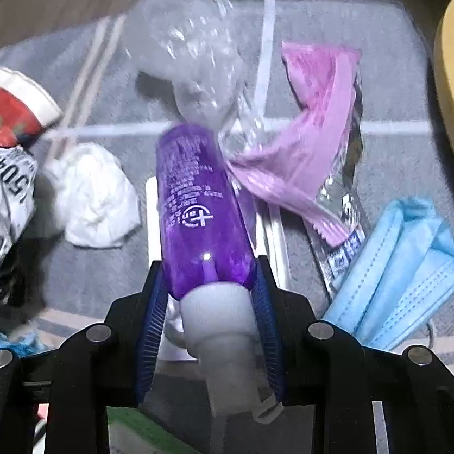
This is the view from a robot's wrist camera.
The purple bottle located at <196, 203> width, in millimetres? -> 30 mm
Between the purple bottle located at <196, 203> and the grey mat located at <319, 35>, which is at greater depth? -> the grey mat
